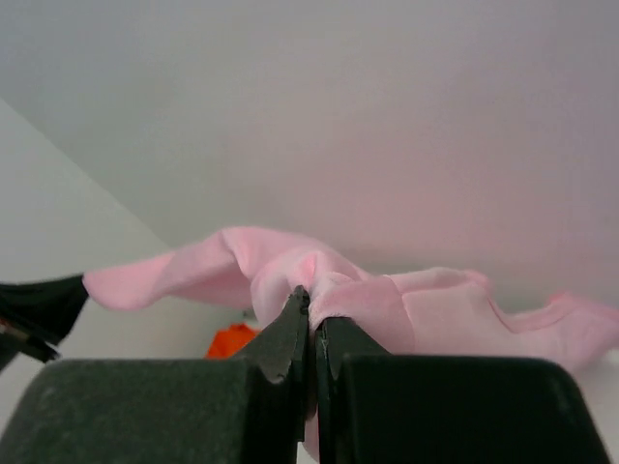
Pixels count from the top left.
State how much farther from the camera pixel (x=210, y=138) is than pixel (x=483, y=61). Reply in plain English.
Depth difference is 25.1 centimetres.
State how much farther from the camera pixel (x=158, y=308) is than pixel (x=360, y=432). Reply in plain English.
Depth difference is 94.9 centimetres.
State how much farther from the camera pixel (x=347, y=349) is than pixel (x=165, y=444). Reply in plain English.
Depth difference is 5.4 centimetres.
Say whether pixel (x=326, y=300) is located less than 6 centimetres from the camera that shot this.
no
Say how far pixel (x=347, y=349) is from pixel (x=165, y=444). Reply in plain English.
Best guess: 5.8 centimetres.
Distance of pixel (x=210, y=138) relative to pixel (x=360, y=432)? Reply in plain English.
63.4 centimetres
